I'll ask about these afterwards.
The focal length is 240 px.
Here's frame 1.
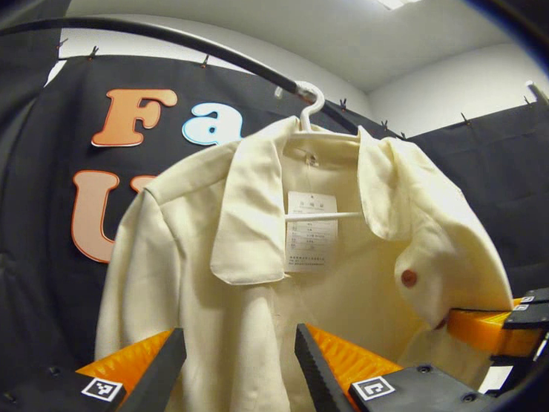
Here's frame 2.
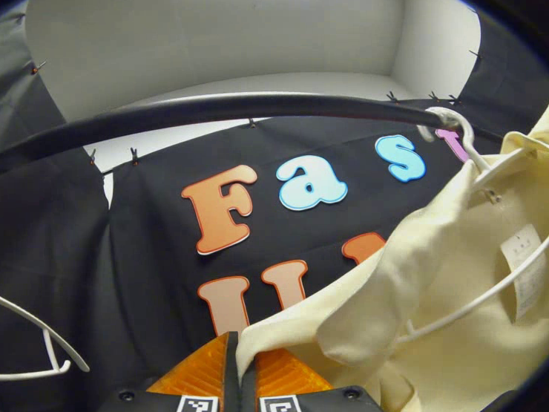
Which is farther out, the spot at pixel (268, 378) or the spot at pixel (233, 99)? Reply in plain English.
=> I'd go with the spot at pixel (233, 99).
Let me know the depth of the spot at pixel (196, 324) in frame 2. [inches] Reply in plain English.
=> 24.3in.
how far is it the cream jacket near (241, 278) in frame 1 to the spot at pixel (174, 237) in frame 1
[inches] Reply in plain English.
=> About 3.2in, straight-line.
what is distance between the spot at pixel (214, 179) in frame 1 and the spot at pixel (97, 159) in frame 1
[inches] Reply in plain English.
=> About 25.6in, straight-line.
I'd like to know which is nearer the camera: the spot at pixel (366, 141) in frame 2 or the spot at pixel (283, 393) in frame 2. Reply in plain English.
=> Pretty sure it's the spot at pixel (283, 393) in frame 2.
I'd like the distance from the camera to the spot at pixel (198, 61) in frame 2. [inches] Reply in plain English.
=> About 57.1in.
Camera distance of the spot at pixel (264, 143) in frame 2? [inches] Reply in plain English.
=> Its depth is about 35.5in.
